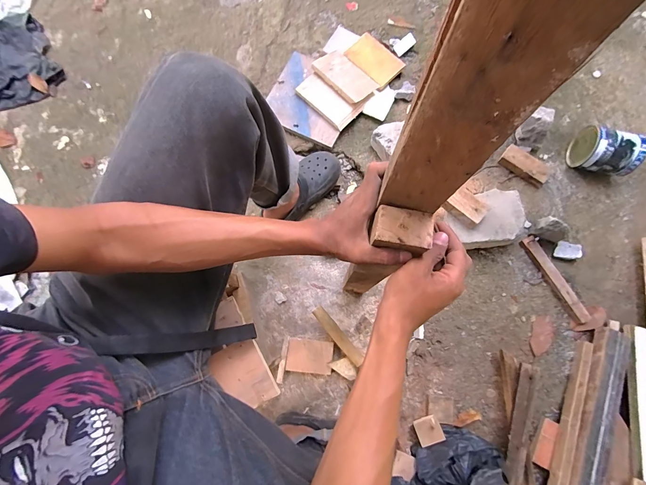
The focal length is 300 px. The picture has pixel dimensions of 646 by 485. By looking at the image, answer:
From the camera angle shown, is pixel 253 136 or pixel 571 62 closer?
pixel 571 62

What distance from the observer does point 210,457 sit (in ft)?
1.184

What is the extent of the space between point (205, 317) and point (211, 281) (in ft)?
0.170

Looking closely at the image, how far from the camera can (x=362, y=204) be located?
0.346 metres

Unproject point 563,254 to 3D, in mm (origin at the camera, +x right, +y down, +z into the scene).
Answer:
(628, 30, 791)

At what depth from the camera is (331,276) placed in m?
0.816

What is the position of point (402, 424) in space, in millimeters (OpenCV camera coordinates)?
(189, 433, 721)

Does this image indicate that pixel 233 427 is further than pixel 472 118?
Yes

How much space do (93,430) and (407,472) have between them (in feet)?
2.170

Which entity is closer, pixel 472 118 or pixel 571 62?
pixel 571 62

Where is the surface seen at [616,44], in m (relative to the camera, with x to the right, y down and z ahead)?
(0.918, -0.618, 0.946)

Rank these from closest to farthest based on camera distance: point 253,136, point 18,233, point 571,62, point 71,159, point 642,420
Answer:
1. point 571,62
2. point 18,233
3. point 253,136
4. point 642,420
5. point 71,159

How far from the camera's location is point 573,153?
844 mm

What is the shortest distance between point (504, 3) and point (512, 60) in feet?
0.093

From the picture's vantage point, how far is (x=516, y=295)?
0.786 metres

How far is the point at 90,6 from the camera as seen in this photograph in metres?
1.045

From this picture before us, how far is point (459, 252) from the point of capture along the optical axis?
0.332m

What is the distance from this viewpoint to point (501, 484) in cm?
60.6

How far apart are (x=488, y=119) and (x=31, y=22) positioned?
149.9cm

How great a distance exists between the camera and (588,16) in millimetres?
115

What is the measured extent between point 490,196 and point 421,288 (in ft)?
1.970

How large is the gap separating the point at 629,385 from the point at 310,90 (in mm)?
1105

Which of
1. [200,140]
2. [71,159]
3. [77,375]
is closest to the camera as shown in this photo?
[77,375]
